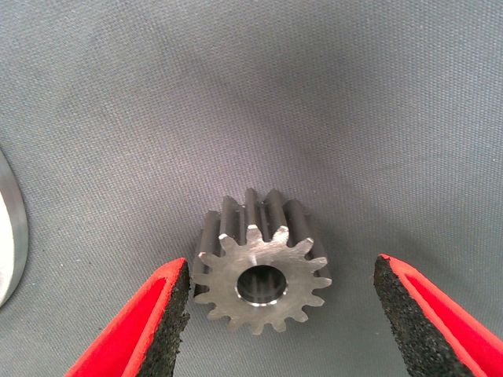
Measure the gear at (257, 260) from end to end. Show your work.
Real size ~ 3.8 cm
Edge pixels: (193, 266), (325, 255)
Size in pixels = sqrt((325 - 193)**2 + (266 - 255)**2) = 132 px
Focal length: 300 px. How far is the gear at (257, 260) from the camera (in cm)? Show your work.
Distance = focal length * real size / size in pixels = 300 * 3.8 / 132 = 8.6 cm
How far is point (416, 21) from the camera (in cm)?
8.4
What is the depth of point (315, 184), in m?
0.10
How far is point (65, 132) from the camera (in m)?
0.09
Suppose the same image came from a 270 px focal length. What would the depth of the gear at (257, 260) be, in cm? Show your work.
Distance = focal length * real size / size in pixels = 270 * 3.8 / 132 = 7.8 cm
